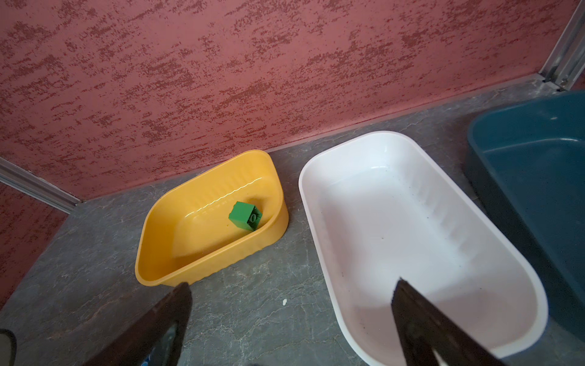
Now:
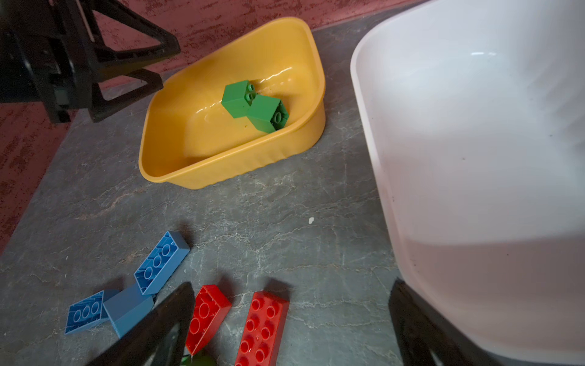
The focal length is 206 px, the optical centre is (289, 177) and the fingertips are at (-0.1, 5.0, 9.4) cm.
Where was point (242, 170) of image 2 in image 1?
[226, 264]
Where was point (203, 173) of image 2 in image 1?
[194, 271]
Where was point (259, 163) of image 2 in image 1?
[240, 256]
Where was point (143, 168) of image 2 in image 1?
[139, 273]
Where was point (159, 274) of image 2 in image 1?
out of view
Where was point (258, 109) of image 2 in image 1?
[238, 213]
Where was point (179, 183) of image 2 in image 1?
[170, 283]
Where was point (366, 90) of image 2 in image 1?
[309, 198]
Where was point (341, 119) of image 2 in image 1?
[300, 214]
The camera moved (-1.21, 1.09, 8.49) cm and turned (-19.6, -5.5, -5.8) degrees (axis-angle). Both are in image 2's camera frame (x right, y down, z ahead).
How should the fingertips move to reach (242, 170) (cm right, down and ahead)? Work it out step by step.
Match in image 1: (226, 264)
Lens distortion: small, but non-square pixels can throw off triangulation
Depth by eye ≈ 25.8 cm
Right of the camera = (x − centre x) × depth ÷ focal length = (242 − 289) × 25.8 ÷ 206 = -5.9 cm
Down from the camera = (y − centre y) × depth ÷ focal length = (170 − 177) × 25.8 ÷ 206 = -0.9 cm
From the fingertips = (right, down, depth) − fingertips = (-5.9, -0.9, 25.8) − (-0.1, 5.0, 9.4) = (-5.8, -5.9, 16.4) cm
Between the fingers? no
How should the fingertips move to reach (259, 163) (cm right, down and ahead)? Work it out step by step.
Match in image 1: (240, 256)
Lens distortion: small, but non-square pixels can throw off triangulation
Depth by eye ≈ 24.8 cm
Right of the camera = (x − centre x) × depth ÷ focal length = (259 − 289) × 24.8 ÷ 206 = -3.6 cm
Down from the camera = (y − centre y) × depth ÷ focal length = (163 − 177) × 24.8 ÷ 206 = -1.7 cm
From the fingertips = (right, down, depth) − fingertips = (-3.6, -1.7, 24.8) − (-0.1, 5.0, 9.4) = (-3.5, -6.7, 15.4) cm
Between the fingers? no
